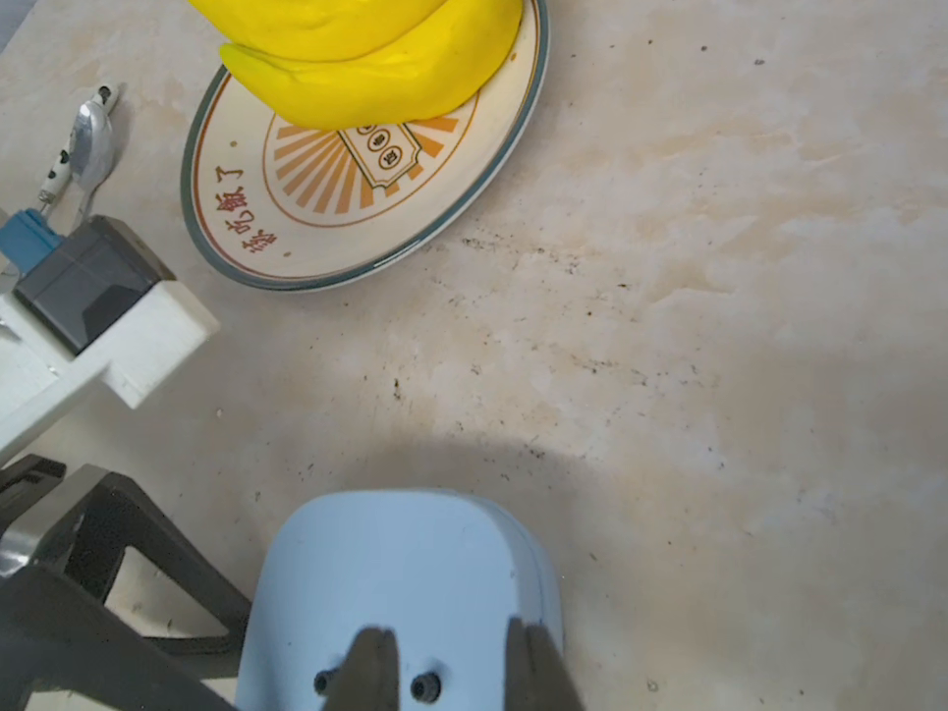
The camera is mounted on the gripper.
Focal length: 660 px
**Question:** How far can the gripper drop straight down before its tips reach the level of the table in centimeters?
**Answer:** ~11.9 centimeters.

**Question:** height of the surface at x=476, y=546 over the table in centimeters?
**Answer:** ~3.8 centimeters.

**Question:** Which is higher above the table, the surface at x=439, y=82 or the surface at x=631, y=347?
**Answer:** The surface at x=439, y=82.

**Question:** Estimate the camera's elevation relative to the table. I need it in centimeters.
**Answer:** ~21.8 centimeters.

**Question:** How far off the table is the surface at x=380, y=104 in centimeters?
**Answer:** ~3.5 centimeters.

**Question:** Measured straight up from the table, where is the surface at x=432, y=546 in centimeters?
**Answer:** ~3.8 centimeters.

